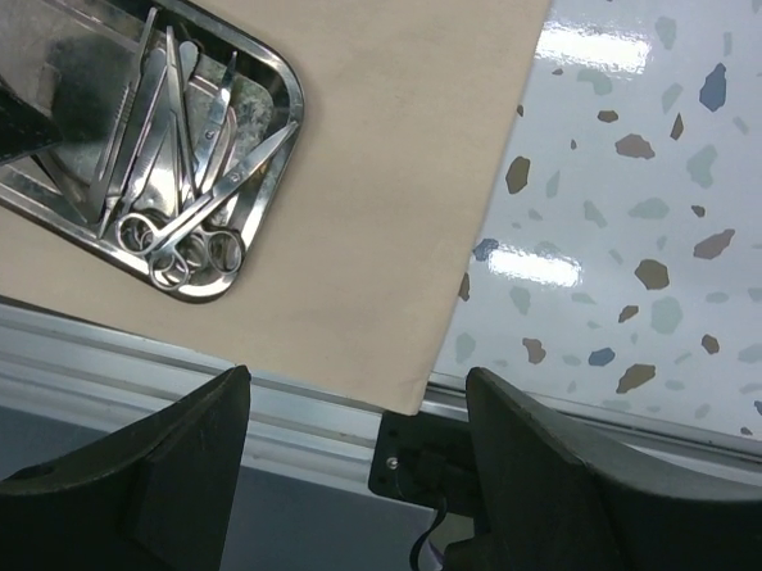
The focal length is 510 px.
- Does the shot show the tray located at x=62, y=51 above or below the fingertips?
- above
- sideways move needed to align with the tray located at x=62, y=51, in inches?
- 6.9 inches to the left
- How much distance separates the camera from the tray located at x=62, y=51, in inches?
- 11.5 inches
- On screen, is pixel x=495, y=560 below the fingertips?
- yes
